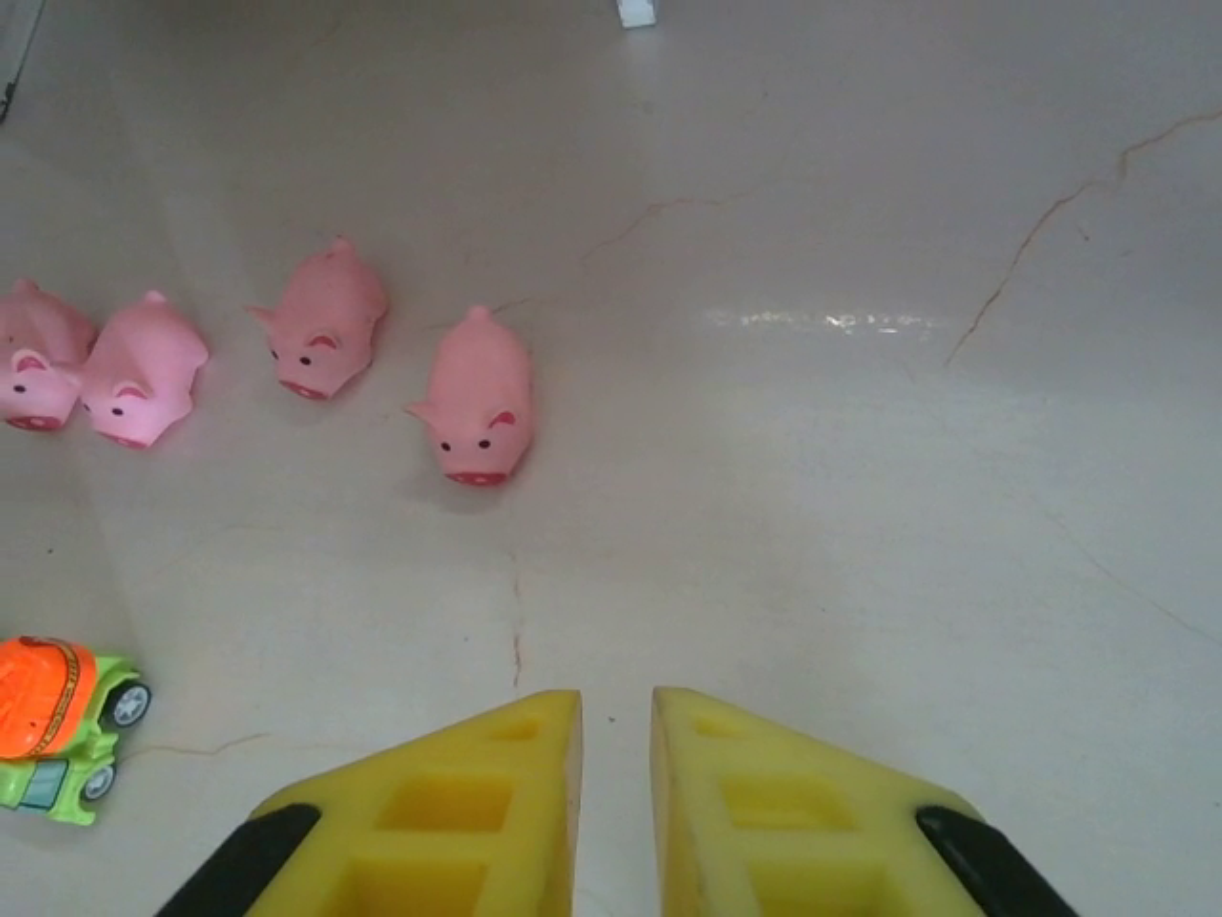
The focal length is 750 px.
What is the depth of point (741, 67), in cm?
25.5
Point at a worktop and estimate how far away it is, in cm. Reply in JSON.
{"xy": [860, 478], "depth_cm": 20.5}
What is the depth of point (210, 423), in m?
0.25
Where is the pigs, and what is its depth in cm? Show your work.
Pixel: (478, 398)
Edge pixels: (444, 470), (514, 337)
Apparent size = √((514 − 444)² + (470 − 337)²) = 150 px
Real size ≈ 4.3 cm
Depth = focal length × real size / apparent size = 750 × 4.3 / 150 = 21.5 cm
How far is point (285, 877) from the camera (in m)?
0.05
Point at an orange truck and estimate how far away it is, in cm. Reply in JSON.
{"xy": [58, 717], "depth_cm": 19.7}
